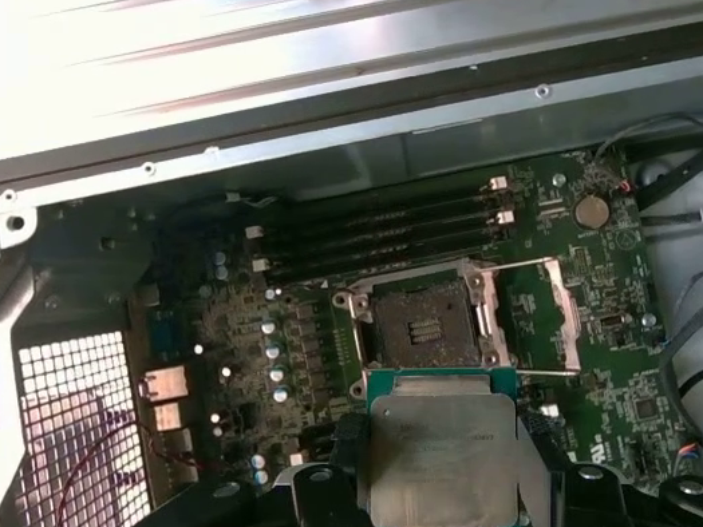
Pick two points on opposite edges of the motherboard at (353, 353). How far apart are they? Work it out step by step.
True size ~ 28.3 cm
Endpoints: (189, 375), (657, 315)
Apparent size = sqrt((657 - 189)**2 + (375 - 315)**2) = 472 px
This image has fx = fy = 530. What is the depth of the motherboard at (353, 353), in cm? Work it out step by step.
Depth = focal length * true size / apparent size = 530 * 28.3 / 472 = 31.8 cm
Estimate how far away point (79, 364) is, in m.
0.252
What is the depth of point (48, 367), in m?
0.232
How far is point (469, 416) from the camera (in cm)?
15.6
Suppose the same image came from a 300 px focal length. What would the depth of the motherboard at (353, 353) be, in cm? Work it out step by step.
Depth = focal length * true size / apparent size = 300 * 28.3 / 472 = 18.0 cm
